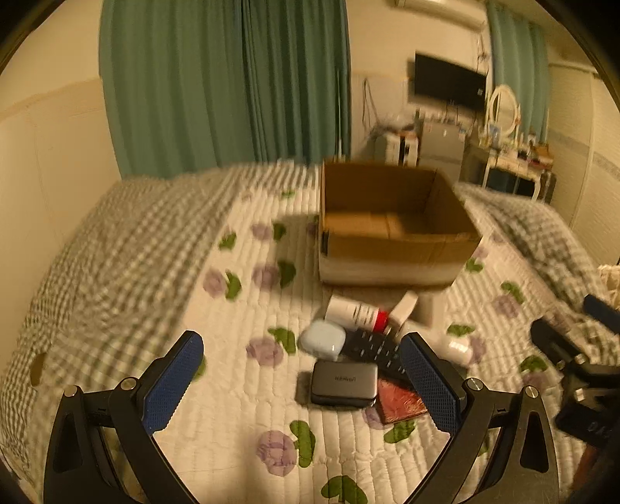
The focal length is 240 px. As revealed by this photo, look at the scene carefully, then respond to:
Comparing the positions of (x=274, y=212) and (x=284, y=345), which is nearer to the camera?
(x=284, y=345)

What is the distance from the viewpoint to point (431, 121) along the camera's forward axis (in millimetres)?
1387

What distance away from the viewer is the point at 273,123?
6.426 feet

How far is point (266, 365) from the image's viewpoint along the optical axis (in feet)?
0.79

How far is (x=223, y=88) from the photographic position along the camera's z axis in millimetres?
1336

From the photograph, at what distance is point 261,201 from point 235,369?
0.34m

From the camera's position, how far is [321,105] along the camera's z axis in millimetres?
1814

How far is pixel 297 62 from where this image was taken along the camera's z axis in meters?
1.56

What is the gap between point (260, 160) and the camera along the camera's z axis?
7.095 ft

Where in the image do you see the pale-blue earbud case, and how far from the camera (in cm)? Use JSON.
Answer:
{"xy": [322, 339], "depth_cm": 26.8}

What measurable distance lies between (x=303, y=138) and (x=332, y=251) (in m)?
2.11

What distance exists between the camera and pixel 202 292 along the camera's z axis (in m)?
0.27

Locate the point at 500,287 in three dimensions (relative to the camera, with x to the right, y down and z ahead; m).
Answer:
(0.319, 0.035, 0.281)

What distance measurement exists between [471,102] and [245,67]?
2.07 meters

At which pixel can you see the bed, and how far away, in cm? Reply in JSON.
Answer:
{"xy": [240, 396], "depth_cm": 20.7}

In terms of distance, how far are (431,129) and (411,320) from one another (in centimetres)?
176.8

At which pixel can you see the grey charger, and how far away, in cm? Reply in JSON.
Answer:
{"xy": [344, 384], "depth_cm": 21.1}

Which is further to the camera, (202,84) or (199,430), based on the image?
(202,84)

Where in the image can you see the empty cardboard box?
[391,229]

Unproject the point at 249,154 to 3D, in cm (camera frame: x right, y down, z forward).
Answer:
(-48.0, -102.1, 200.6)

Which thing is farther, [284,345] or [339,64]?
[339,64]
